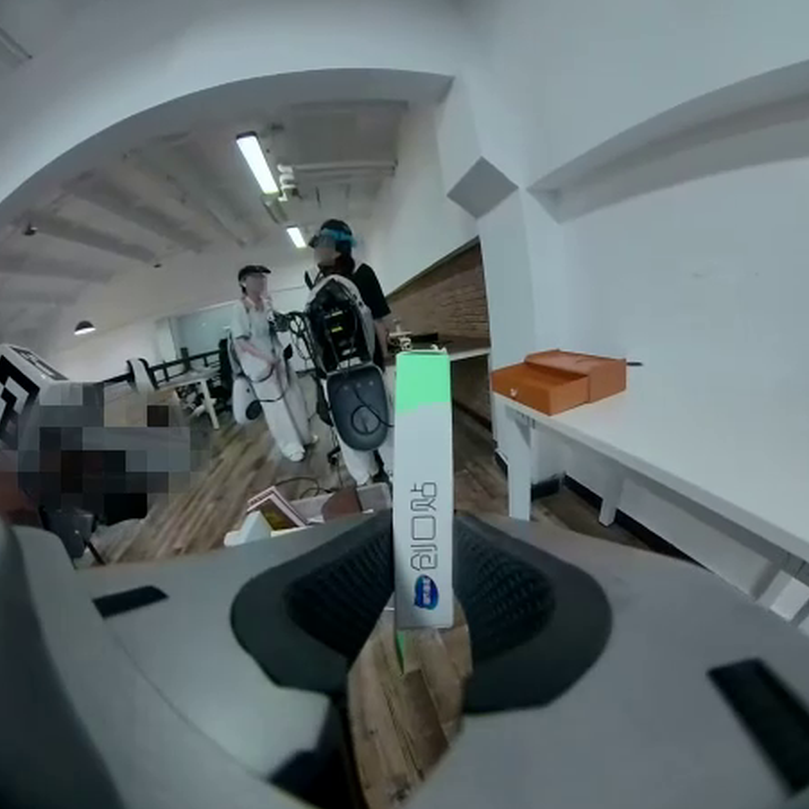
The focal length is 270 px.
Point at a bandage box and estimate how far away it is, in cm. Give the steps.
Pixel: (422, 508)
Edge pixels: (393, 490), (452, 489)
Span in pixels = sqrt((452 - 393)**2 + (490 - 489)**2) = 59 px
Actual span ~ 2.3 cm
Distance = focal length * actual span / span in pixels = 270 * 2.3 / 59 = 10.5 cm
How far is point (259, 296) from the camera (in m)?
2.017
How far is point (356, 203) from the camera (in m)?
4.539
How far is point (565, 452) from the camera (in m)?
1.356
